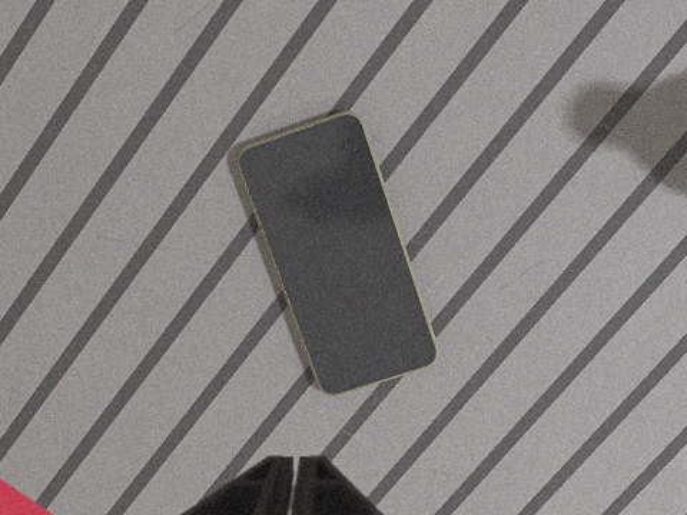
How far from the camera would you say the phone at (338, 253) is? Answer: 14 inches
How far is the surface at (400, 55) from where the picture was taken? Answer: 14 inches
How far are the phone at (338, 253) and the surface at (172, 472) from each other? Answer: 7 inches
If I'm looking through this camera, how far away is the surface at (261, 428)? Answer: 15 inches
The surface at (80, 32) is less than 30 inches from camera, true? Write 1 for yes and 0 for no. Answer: 1
Any idea how far the surface at (301, 386) is from the surface at (438, 288)? Answer: 4 inches
Could you estimate how far the surface at (172, 472) is from the camera? Answer: 16 inches
Give the depth of the surface at (610, 259) relative to the camera. Answer: 14 inches
